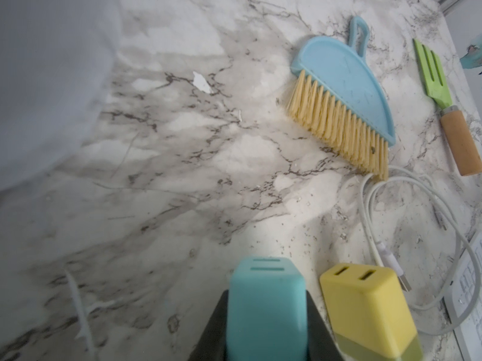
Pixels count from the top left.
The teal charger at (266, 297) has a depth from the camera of 66 mm.
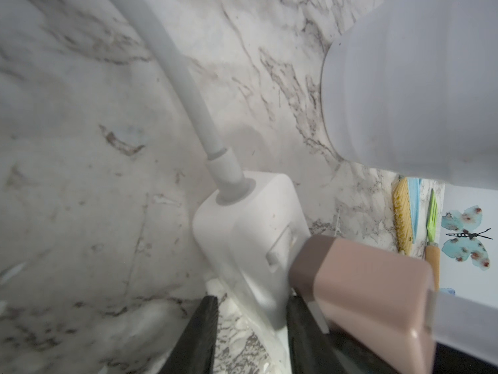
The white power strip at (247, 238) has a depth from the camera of 76 mm.
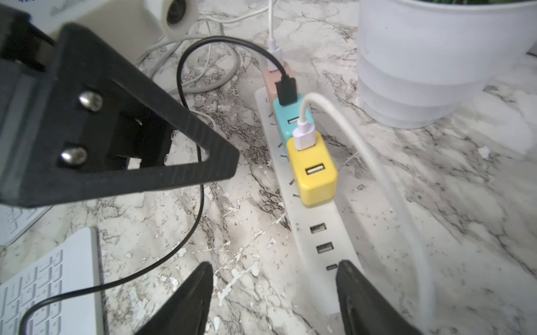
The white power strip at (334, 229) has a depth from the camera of 147 mm.
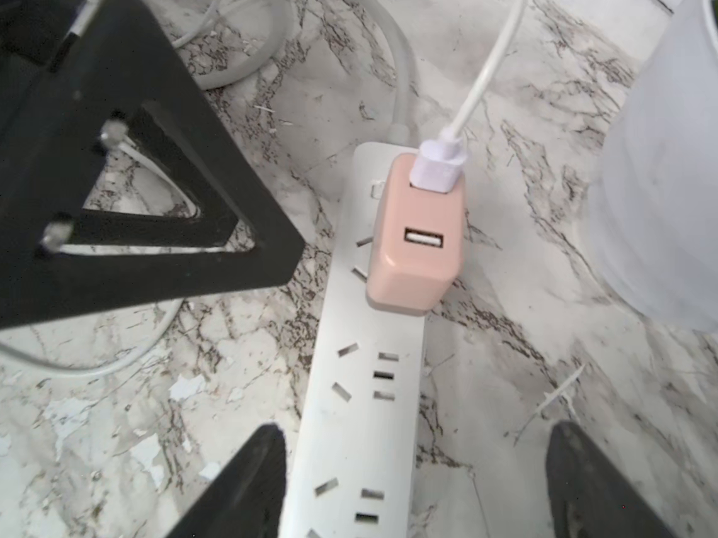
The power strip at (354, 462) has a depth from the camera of 143 mm.
